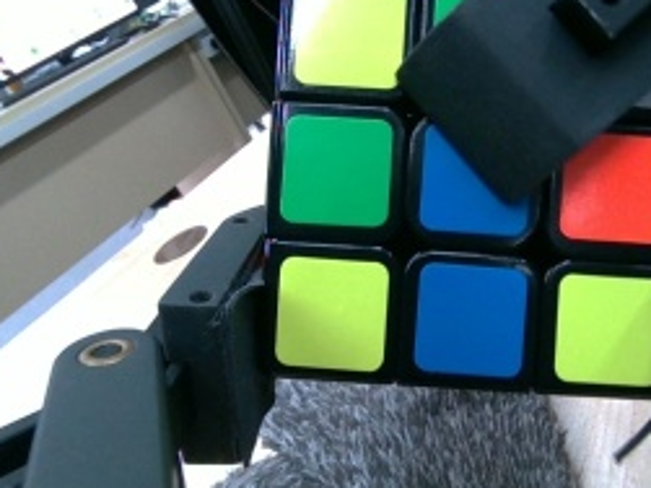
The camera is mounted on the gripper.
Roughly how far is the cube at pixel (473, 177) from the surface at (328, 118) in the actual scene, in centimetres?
2.2

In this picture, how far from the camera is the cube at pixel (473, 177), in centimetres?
7.5

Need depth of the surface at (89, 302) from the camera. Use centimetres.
47.0

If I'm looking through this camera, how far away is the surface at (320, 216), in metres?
0.080

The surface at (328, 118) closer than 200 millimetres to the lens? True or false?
True.

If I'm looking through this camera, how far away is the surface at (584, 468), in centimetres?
17.1

